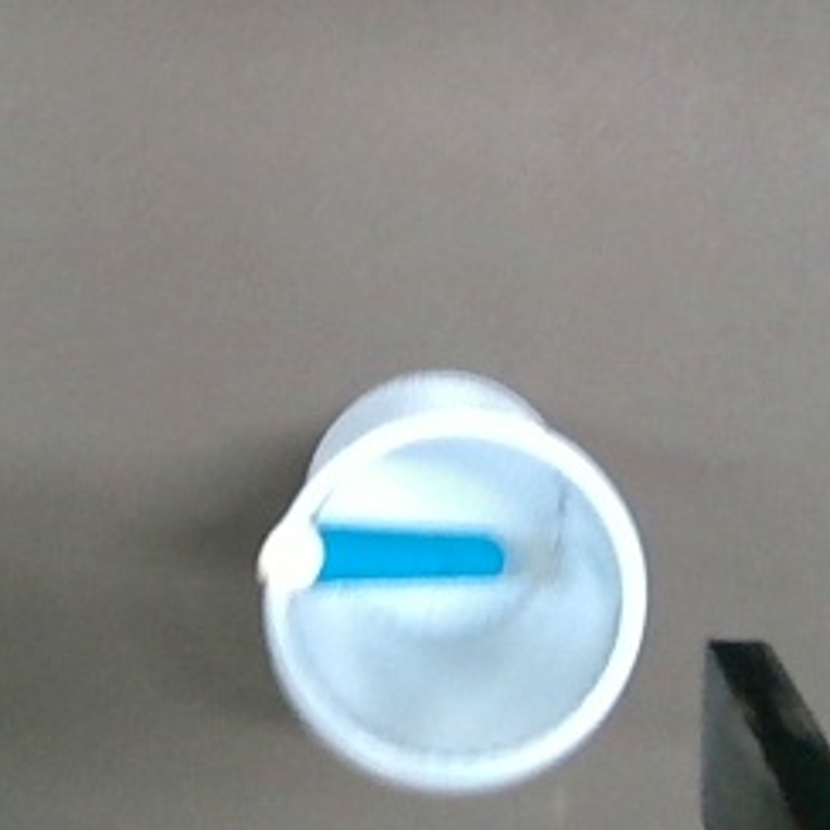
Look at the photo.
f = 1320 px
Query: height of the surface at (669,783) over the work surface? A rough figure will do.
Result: 0 mm.
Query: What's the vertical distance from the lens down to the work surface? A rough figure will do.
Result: 404 mm.
